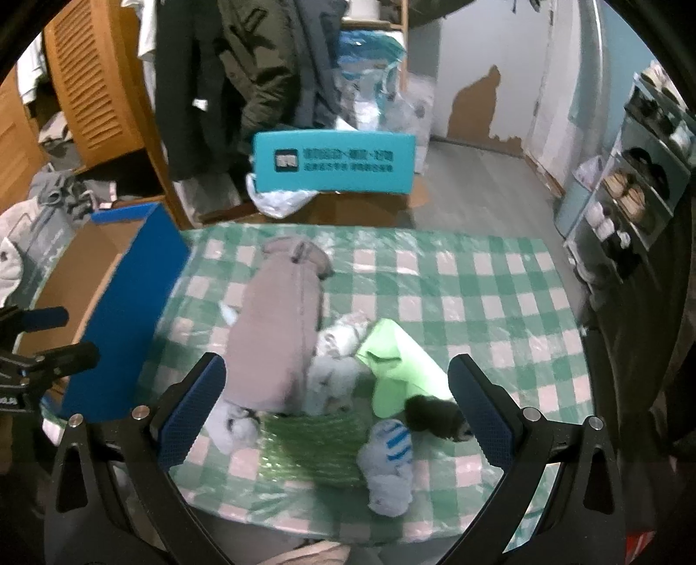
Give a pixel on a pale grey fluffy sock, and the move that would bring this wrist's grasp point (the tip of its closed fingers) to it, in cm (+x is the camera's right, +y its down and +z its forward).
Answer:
[237, 424], offset (-9.6, 10.0, 8.8)

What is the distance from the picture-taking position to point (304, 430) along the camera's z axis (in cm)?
22.5

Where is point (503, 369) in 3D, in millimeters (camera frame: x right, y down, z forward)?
(202, 108, 268)

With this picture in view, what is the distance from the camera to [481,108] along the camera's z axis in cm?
116.9

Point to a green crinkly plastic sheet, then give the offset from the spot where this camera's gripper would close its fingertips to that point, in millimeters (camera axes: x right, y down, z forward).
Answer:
(313, 448), offset (-23, 120, 86)

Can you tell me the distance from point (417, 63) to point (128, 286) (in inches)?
42.45

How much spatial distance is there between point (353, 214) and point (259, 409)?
0.497 m

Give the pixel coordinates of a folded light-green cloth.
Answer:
(396, 365)

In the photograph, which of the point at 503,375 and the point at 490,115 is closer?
the point at 503,375

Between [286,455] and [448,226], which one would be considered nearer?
[286,455]

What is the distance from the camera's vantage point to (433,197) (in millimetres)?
1045

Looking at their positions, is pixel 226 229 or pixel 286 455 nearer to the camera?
pixel 286 455

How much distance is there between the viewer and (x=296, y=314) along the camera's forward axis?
28.4 centimetres

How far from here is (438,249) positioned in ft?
1.202

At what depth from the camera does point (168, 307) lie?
1.057 ft

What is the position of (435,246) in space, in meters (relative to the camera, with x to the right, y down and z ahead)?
(0.143, -0.050, 0.368)

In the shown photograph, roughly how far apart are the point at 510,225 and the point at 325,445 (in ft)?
3.628

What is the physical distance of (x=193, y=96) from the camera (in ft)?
1.523

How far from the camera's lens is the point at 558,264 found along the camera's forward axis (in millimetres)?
816

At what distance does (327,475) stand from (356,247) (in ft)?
0.946
